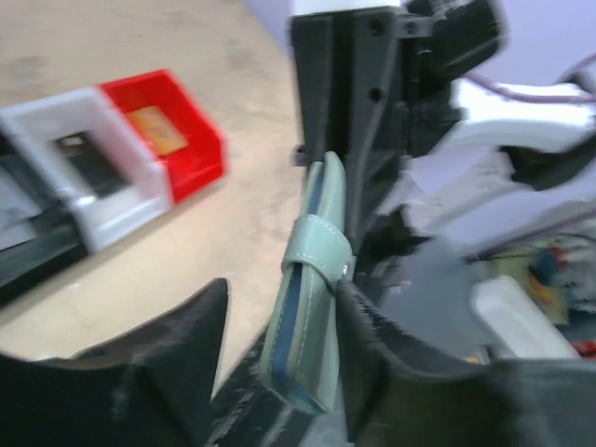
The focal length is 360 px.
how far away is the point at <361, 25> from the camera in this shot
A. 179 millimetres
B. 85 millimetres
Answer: A
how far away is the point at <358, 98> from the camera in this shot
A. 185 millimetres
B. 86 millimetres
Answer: A
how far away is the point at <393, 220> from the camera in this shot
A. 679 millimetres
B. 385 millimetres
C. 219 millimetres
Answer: A
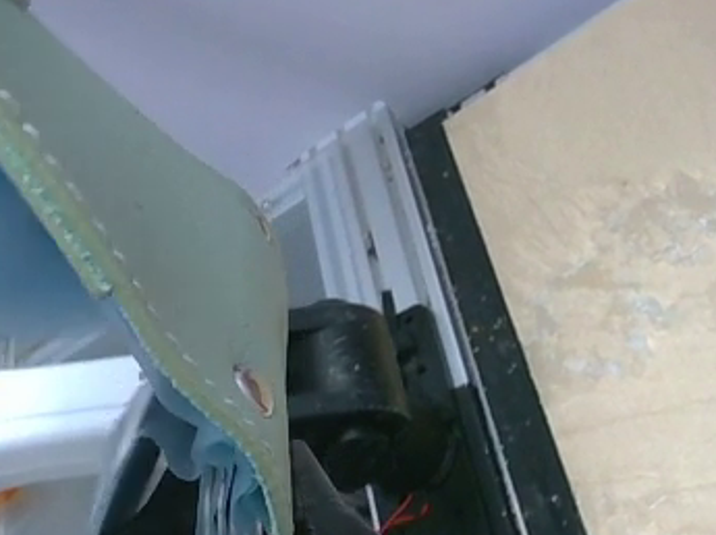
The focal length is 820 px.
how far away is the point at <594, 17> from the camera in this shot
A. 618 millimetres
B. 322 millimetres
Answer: A
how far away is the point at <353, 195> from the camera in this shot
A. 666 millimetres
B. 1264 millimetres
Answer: A
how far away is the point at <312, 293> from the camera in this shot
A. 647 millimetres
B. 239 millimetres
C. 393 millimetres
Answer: A
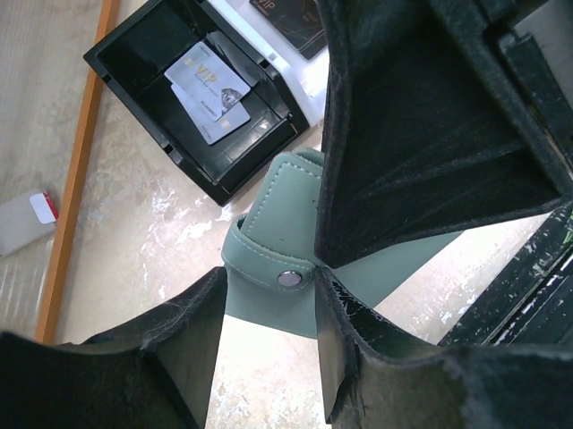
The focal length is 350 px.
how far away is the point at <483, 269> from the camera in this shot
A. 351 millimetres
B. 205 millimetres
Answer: A
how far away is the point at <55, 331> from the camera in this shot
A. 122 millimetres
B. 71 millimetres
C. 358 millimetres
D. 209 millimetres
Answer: C
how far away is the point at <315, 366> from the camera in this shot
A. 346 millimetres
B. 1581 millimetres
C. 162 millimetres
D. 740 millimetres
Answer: A
